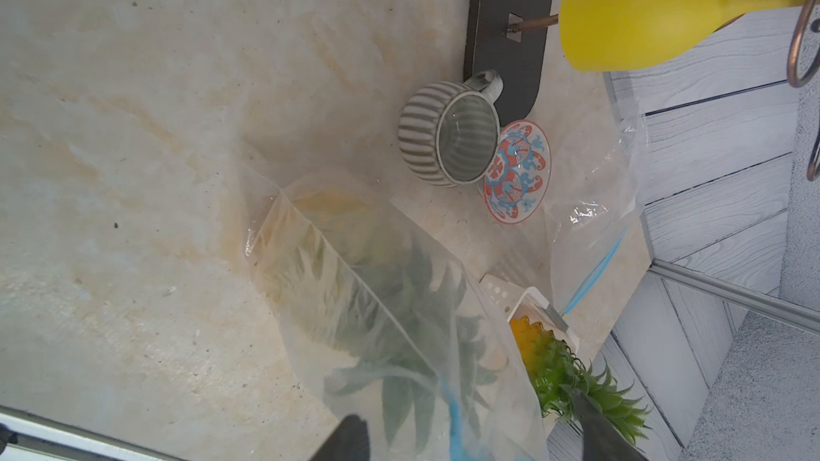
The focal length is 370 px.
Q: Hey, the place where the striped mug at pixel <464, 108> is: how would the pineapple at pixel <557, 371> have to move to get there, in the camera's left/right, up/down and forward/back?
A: 12 cm left, 30 cm up and 12 cm back.
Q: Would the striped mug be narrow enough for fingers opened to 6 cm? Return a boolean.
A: False
